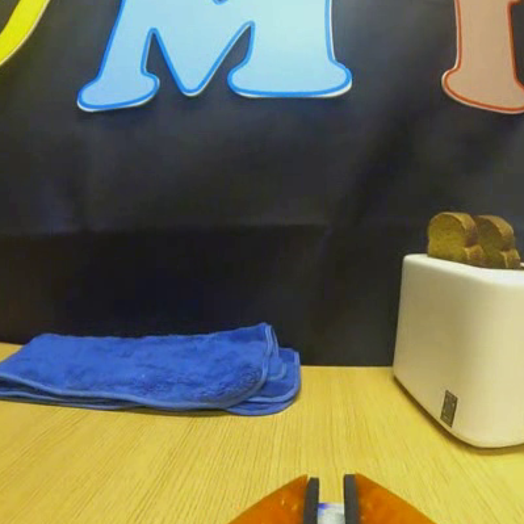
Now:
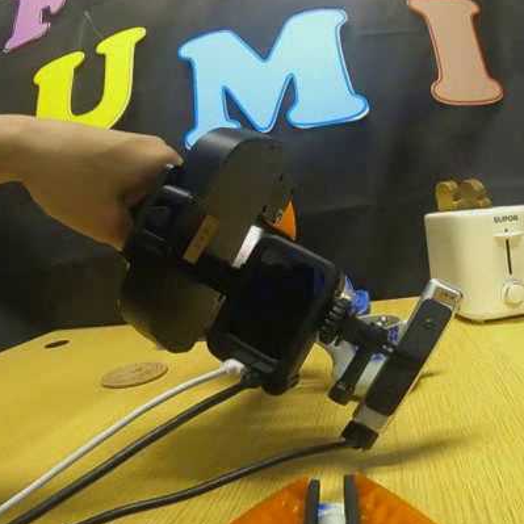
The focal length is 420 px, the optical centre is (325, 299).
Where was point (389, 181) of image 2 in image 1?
[357, 196]
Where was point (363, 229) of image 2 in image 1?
[308, 260]
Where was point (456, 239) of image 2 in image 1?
[471, 314]
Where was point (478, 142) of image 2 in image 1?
[487, 162]
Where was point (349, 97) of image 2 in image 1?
[327, 65]
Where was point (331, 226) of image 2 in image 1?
[261, 249]
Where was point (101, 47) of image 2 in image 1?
out of view
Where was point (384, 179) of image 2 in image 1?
[350, 191]
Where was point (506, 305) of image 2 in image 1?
out of view
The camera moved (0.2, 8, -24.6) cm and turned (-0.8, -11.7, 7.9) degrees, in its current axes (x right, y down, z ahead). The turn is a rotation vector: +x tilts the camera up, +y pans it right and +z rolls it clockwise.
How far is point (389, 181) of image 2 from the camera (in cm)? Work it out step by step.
In image 1: (357, 196)
Lens distortion: too large to triangulate
Estimated depth ≈ 71.3 cm
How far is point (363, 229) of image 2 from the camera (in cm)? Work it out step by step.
In image 1: (308, 260)
Lens distortion: too large to triangulate
Estimated depth ≈ 73.2 cm
